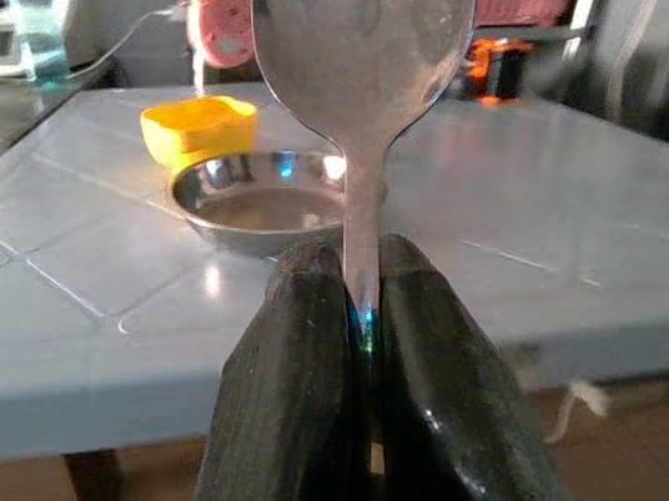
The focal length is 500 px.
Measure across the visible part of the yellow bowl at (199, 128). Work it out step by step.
Real span ≈ 10.6 cm
Edge pixels: (148, 146), (256, 110)
Span in the image = √((256 - 148)² + (146 - 110)²) = 114 px
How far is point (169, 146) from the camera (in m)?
0.428
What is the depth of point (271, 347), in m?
0.064
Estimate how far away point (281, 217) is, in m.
0.381
